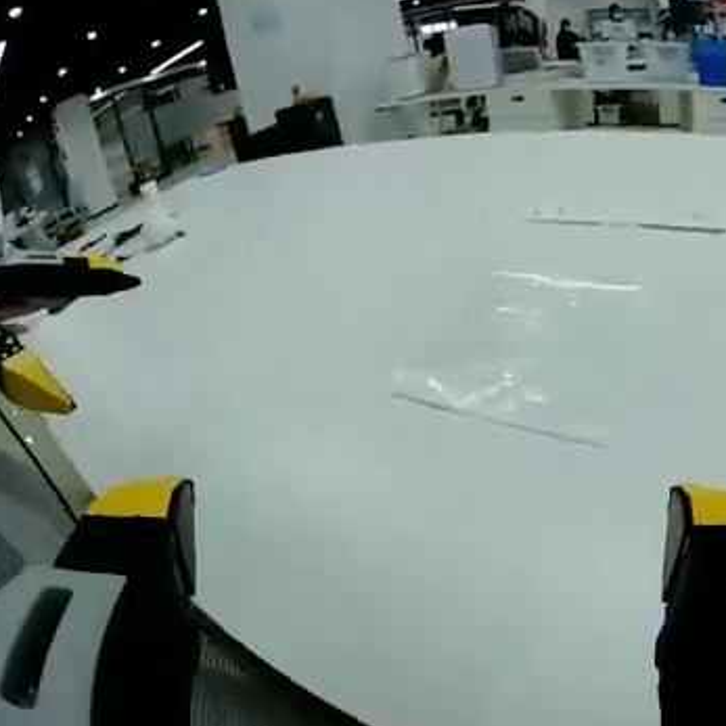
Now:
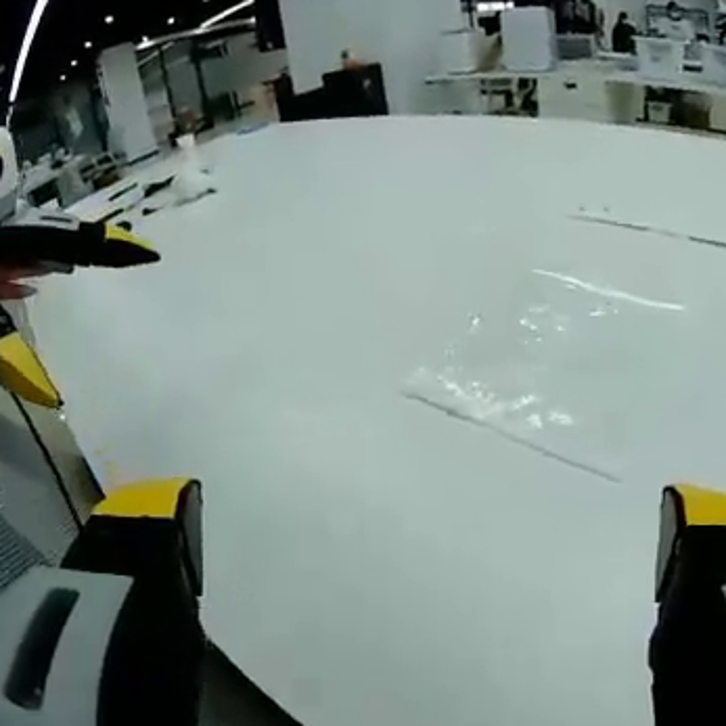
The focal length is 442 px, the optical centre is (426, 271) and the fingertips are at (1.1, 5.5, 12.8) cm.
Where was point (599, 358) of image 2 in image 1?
[567, 343]
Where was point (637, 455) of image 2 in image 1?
[615, 423]
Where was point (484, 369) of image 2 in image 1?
[460, 365]
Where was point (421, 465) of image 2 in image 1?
[411, 455]
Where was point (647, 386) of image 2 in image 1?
[616, 362]
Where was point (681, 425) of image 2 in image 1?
[653, 394]
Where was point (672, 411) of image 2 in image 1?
[643, 382]
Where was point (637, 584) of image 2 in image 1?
[638, 548]
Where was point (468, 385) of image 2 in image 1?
[447, 381]
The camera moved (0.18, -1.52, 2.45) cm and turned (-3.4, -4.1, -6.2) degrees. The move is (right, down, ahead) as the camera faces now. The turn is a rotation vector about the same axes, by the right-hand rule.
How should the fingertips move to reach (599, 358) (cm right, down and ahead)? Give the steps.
Same point in image 1: (567, 343)
Lens distortion: too large to triangulate
Depth: about 32.8 cm
Right of the camera: about 13.7 cm
Down from the camera: about 6.9 cm
Offset = (right, down, depth) - fingertips = (13.7, 6.9, 32.8) - (1.1, 5.5, 12.8) = (12.6, 1.4, 20.0) cm
If I closed now, would that point be between the fingertips? no
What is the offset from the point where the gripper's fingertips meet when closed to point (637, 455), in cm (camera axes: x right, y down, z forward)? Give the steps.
Same point in image 1: (615, 423)
Lens distortion: too large to triangulate
Depth: about 24.4 cm
Right of the camera: about 13.5 cm
Down from the camera: about 11.8 cm
Offset = (right, down, depth) - fingertips = (13.5, 11.8, 24.4) - (1.1, 5.5, 12.8) = (12.4, 6.3, 11.6) cm
If I closed now, would that point be between the fingertips? no
